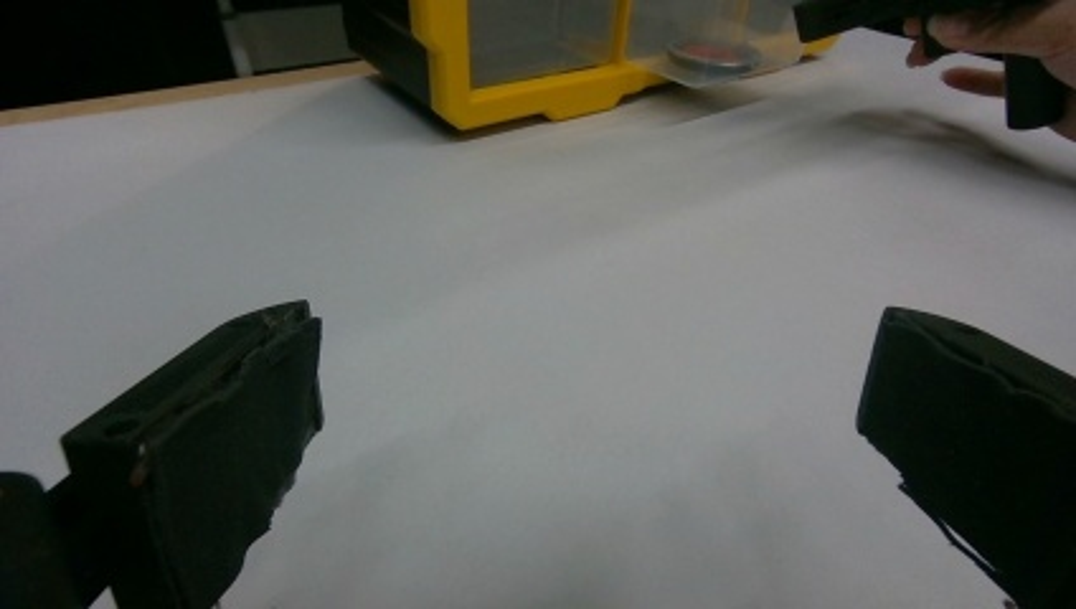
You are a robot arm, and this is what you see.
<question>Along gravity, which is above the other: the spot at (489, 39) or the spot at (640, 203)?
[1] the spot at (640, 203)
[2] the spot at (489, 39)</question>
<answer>[2] the spot at (489, 39)</answer>
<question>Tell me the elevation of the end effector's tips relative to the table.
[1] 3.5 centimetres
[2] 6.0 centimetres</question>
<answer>[2] 6.0 centimetres</answer>
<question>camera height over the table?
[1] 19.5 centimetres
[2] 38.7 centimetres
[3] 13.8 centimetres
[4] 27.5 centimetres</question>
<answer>[3] 13.8 centimetres</answer>
